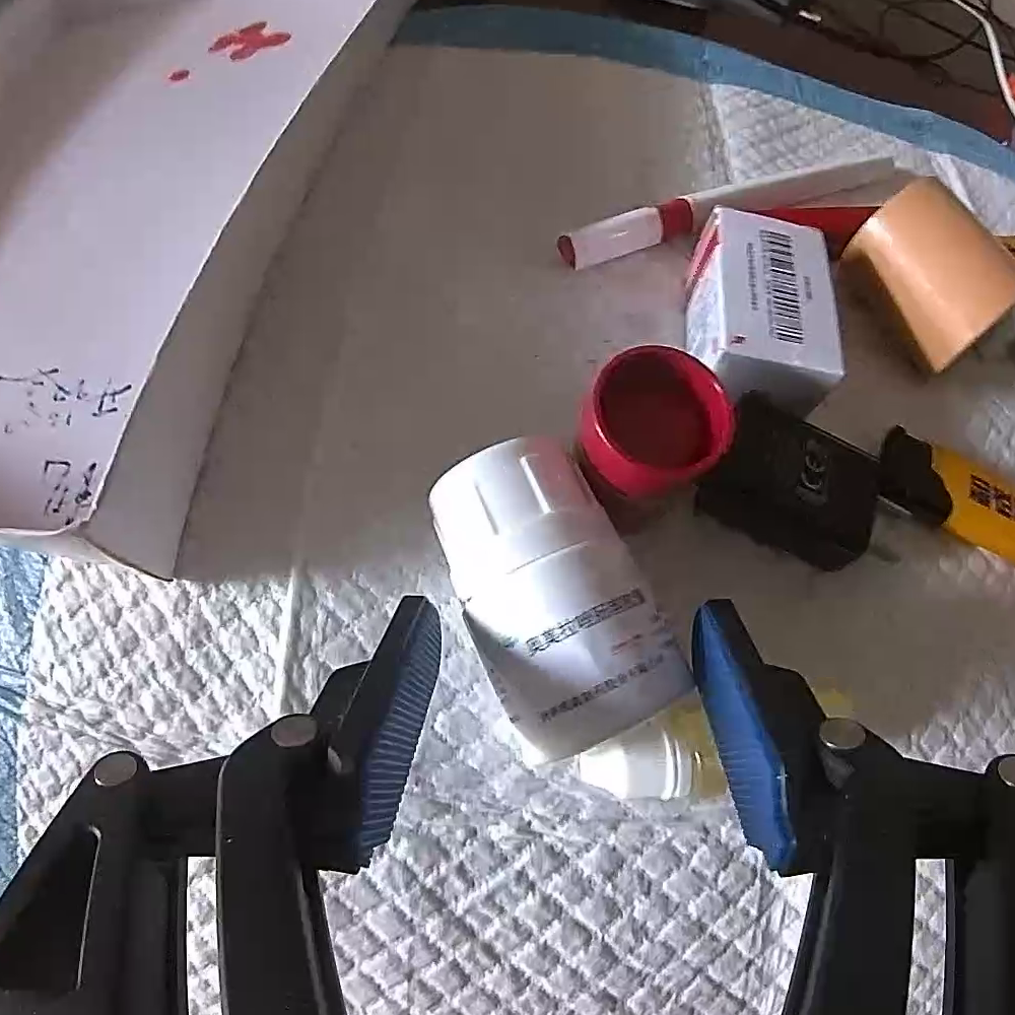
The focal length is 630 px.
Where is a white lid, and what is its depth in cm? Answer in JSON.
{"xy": [518, 502], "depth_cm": 11.1}
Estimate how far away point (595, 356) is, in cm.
16.7
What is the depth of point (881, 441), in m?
0.169
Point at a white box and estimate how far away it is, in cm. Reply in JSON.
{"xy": [760, 300], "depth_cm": 14.3}
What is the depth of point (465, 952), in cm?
10.6
